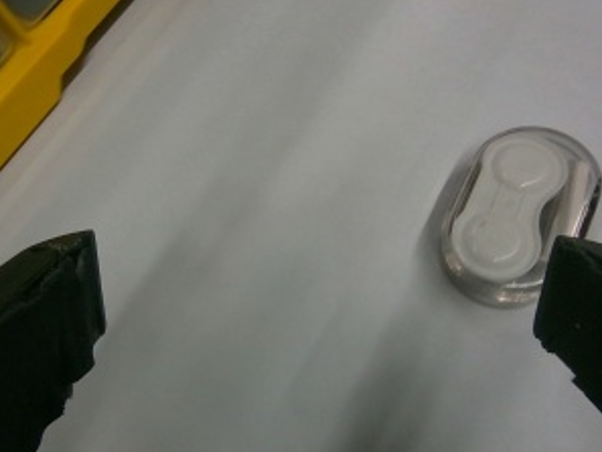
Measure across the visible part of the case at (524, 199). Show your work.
Real span ~ 6.6 cm
Edge pixels: (459, 286), (572, 137)
Span in pixels = sqrt((572 - 459)**2 + (286 - 137)**2) = 187 px
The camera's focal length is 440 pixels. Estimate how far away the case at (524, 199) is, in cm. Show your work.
Distance = focal length * real span / span in pixels = 440 * 6.6 / 187 = 15.5 cm
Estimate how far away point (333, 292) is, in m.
0.163
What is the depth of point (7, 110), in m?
0.203
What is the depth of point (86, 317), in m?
0.080
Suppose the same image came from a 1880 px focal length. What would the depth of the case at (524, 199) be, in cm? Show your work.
Distance = focal length * real span / span in pixels = 1880 * 6.6 / 187 = 66.4 cm
